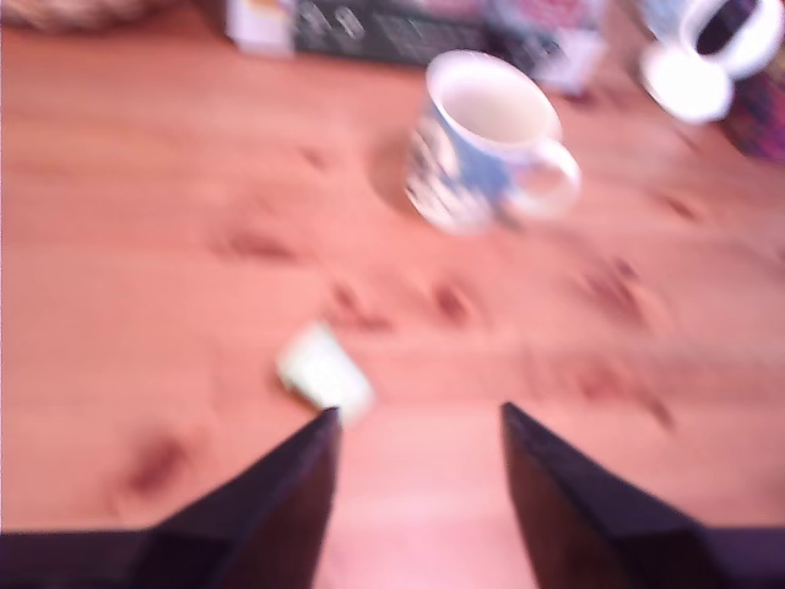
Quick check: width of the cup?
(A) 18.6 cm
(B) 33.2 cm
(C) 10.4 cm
(C) 10.4 cm
